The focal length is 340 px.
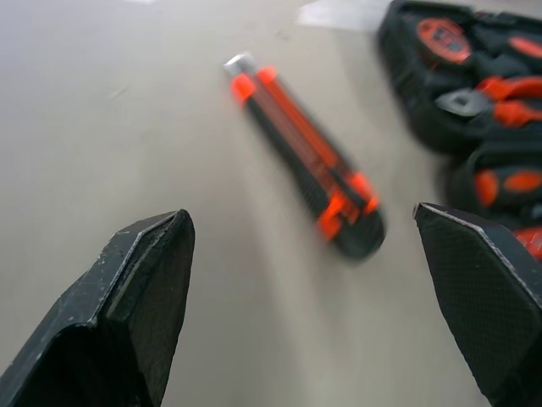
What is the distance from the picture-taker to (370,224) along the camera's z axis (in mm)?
175

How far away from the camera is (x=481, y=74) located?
0.25 meters

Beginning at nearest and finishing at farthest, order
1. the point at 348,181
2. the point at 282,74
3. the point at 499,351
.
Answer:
the point at 499,351 → the point at 348,181 → the point at 282,74

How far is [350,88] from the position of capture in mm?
233

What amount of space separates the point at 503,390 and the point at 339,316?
9.7 cm

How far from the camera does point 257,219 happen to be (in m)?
0.17

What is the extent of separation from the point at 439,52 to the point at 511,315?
0.24 metres

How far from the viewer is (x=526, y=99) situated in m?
0.24

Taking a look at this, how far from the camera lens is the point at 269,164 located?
0.618 ft

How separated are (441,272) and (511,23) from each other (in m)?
0.30

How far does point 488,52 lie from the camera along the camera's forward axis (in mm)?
262

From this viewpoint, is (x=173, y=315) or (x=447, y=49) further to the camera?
(x=447, y=49)

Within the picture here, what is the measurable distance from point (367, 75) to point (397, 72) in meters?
0.03

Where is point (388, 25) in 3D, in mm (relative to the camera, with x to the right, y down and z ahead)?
(92, -142, 264)

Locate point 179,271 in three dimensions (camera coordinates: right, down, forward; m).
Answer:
(-0.023, 0.017, 0.084)

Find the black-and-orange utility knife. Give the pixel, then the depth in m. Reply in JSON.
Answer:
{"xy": [306, 189], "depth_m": 0.184}

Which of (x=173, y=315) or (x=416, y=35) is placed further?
(x=416, y=35)

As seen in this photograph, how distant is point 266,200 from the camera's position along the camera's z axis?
0.18 meters
